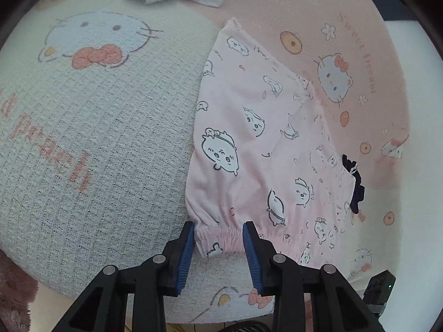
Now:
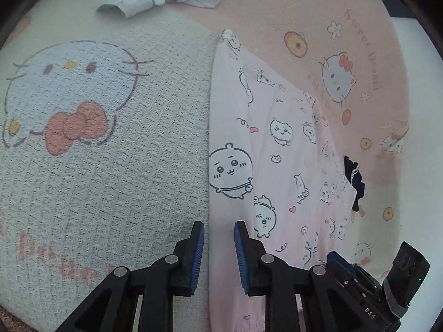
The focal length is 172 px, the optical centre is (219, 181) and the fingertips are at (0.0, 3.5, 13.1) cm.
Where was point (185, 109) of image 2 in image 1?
[183, 62]
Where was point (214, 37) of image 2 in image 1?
[214, 26]
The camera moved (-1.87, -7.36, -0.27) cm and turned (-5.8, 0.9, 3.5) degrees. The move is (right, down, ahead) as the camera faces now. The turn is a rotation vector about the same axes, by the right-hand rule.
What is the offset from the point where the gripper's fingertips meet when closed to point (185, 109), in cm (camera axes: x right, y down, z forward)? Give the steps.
Match in image 1: (183, 62)
Lens distortion: too large to triangulate
Depth by eye ≈ 12.8 cm
Right of the camera ≈ -2.7 cm
Down from the camera ≈ -5.9 cm
Offset = (right, down, depth) − fingertips = (-2.7, -5.9, 12.8) − (0.0, 3.5, 13.1) = (-2.7, -9.4, -0.3) cm
Would closing now pinch that exact spot? no
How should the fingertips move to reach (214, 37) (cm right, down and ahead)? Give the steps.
Match in image 1: (214, 26)
Lens distortion: too large to triangulate
Depth by eye ≈ 15.9 cm
Right of the camera ≈ -0.7 cm
Down from the camera ≈ -18.2 cm
Offset = (right, down, depth) − fingertips = (-0.7, -18.2, 15.9) − (0.0, 3.5, 13.1) = (-0.7, -21.7, 2.8) cm
Would closing now pinch that exact spot? no
